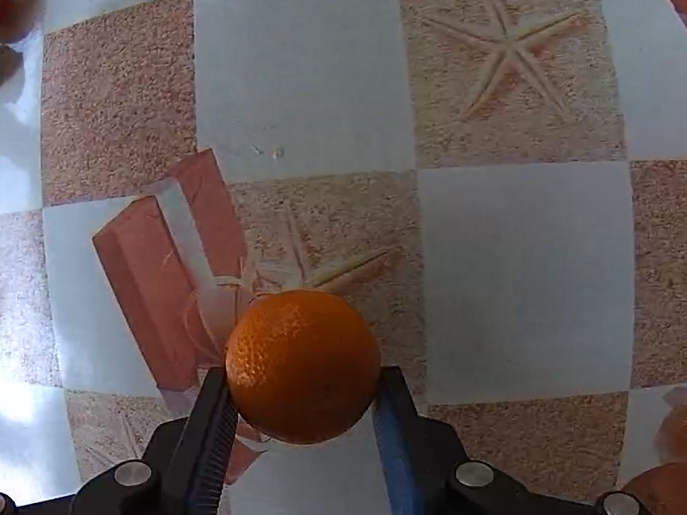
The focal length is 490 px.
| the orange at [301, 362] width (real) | 1.4 in |
